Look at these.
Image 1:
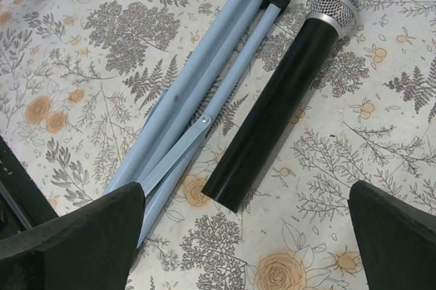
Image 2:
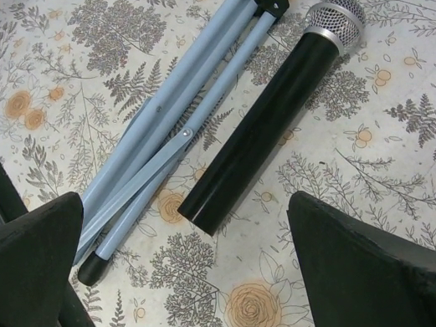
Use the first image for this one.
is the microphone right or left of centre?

right

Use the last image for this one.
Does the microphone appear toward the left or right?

right

